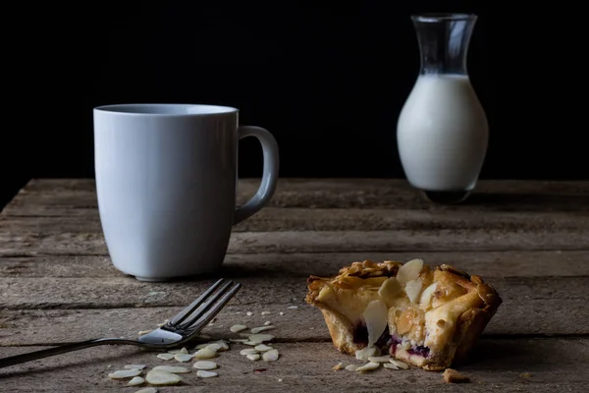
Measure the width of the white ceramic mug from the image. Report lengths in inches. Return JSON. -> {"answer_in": 3.8}
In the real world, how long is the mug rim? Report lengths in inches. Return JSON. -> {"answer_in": 3.4}
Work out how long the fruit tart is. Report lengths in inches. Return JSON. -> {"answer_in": 3.5}
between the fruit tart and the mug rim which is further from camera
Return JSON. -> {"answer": "mug rim"}
